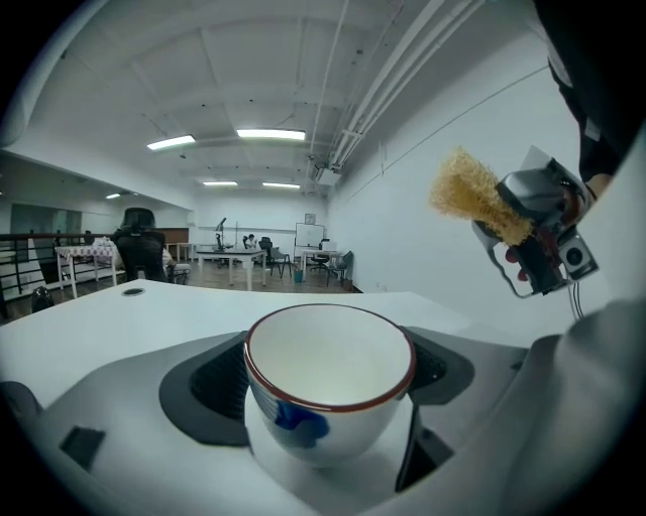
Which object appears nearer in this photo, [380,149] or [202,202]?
[380,149]

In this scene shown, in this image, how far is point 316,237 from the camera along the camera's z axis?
5969 mm

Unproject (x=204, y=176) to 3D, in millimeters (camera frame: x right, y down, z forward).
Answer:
(-4642, -3030, 4518)

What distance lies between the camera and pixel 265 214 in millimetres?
5542

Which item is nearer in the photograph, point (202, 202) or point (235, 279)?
point (235, 279)

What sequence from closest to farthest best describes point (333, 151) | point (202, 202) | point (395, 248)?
point (395, 248) → point (333, 151) → point (202, 202)

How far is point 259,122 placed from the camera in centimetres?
259.7

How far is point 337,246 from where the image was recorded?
455.7 centimetres

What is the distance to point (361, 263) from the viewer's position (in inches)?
118.66

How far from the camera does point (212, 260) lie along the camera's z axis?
17.916 feet

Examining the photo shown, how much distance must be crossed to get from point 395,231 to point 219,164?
5601 millimetres

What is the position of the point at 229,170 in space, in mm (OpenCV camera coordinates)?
(-3418, -3030, 4466)

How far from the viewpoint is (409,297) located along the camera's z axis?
16.49 inches

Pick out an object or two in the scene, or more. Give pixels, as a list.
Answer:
- white cup (327, 388)

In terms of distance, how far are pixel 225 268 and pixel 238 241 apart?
140.5 cm

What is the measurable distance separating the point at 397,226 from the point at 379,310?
193.3 cm

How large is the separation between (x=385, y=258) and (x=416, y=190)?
41.92 inches

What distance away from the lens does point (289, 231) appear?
5.781m
